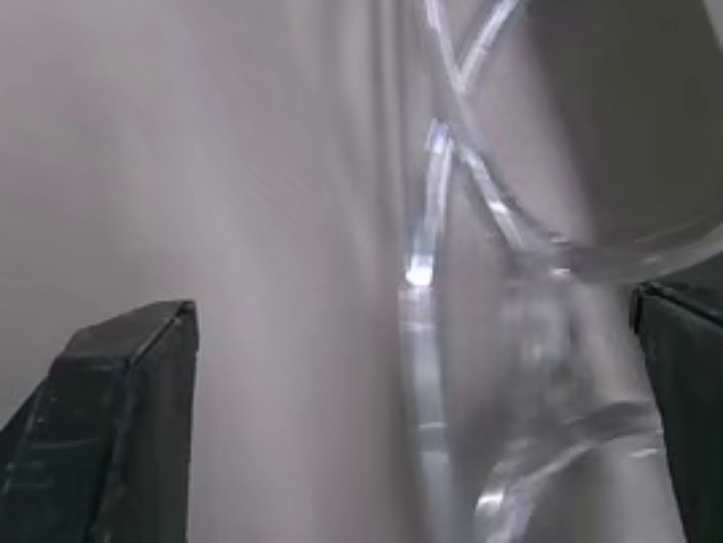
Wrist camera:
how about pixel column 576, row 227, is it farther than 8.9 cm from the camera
yes
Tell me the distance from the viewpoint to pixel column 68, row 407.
7.4 cm from the camera.
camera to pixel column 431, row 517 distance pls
The camera is 13.4 cm from pixel column 431, row 517.
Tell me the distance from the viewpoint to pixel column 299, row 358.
It's roughly 14.0 cm from the lens.
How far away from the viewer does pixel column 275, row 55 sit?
14.4 cm.
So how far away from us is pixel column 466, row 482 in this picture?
About 13.5 cm.
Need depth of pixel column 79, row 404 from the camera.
That's 7.5 cm.
